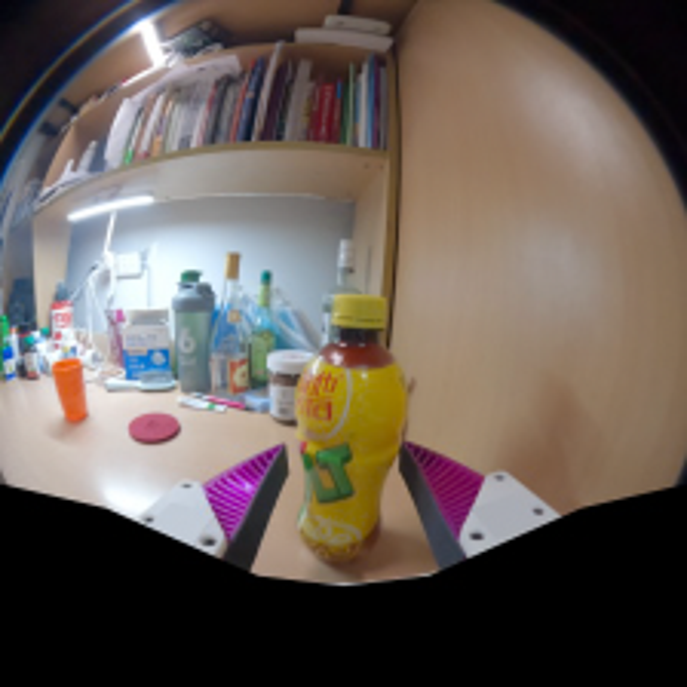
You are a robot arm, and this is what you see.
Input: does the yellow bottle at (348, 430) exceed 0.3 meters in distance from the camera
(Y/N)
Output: N
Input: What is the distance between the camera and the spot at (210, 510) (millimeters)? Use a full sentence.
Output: From where the picture was taken, the spot at (210, 510) is about 74 millimeters away.
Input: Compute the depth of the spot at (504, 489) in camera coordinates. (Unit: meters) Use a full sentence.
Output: The z-distance from the camera to the spot at (504, 489) is 0.079 meters.
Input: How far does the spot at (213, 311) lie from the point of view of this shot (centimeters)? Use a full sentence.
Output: The spot at (213, 311) appears at a camera distance of 48.0 centimeters.
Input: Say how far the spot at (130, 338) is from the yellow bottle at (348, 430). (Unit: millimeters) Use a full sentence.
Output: The 3D distance between the spot at (130, 338) and the yellow bottle at (348, 430) comes to 585 millimeters.
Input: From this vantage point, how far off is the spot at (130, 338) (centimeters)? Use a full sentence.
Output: In camera coordinates, the spot at (130, 338) has a depth of 45.4 centimeters.
